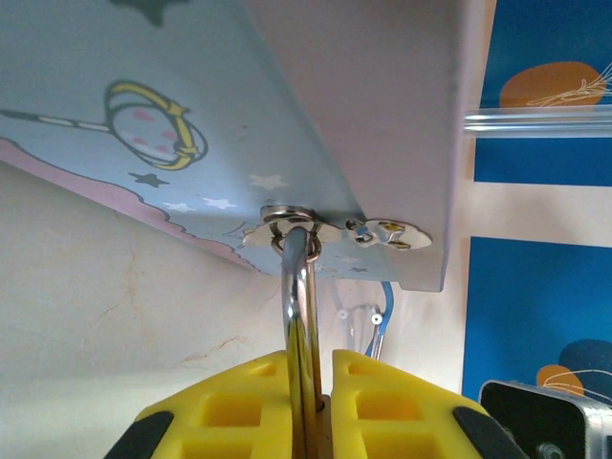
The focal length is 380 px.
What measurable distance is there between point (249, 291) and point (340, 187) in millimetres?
113

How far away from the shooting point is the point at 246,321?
0.168 meters

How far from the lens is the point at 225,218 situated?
86 mm

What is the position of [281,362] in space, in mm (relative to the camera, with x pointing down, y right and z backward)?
(29, -5, -82)

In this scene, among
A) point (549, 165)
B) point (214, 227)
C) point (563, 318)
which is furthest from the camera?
point (549, 165)

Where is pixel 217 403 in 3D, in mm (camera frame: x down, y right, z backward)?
(33, -17, -71)

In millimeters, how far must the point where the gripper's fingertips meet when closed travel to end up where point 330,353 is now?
222

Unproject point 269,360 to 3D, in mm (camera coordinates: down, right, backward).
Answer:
(29, -8, -84)

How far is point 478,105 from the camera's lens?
718mm

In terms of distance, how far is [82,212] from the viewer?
8.8cm

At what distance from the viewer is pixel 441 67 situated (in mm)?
38

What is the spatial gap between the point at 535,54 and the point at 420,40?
0.707 m

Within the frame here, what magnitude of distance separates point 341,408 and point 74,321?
6.6 cm

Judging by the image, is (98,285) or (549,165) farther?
(549,165)

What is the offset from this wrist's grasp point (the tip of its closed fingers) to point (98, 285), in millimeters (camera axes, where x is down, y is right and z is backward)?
(-21, -54, 0)

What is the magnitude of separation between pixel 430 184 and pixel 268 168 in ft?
0.088

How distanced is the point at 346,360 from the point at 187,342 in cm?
6.9

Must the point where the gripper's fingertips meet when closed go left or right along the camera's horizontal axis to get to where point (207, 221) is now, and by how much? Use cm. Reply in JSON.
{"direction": "left", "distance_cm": 2.5}

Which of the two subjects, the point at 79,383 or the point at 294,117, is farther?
the point at 79,383

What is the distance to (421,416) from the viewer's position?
0.066 meters

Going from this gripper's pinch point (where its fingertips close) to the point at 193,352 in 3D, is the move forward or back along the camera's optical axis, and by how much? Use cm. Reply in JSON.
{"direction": "forward", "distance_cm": 3.9}

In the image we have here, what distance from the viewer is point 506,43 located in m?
0.583

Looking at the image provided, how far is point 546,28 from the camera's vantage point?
1.799 ft

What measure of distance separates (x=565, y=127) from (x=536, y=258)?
0.260 meters

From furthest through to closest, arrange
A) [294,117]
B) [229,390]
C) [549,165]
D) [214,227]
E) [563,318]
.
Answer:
1. [549,165]
2. [563,318]
3. [214,227]
4. [229,390]
5. [294,117]

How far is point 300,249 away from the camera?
0.073 metres

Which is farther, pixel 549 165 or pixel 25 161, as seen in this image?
pixel 549 165
